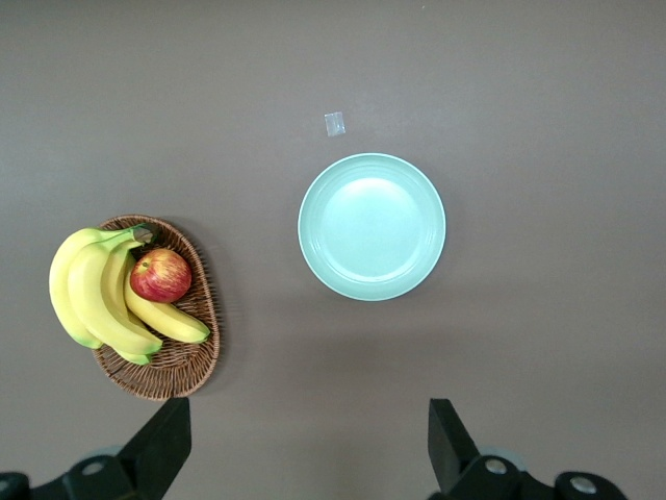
**Is the round mint-green plate at (370, 218) on the gripper's line, within 4 centimetres? Return a boolean.**
False

**Give me the range from the camera to the round mint-green plate at (370, 218). Report lengths in cm.**
55.5 centimetres

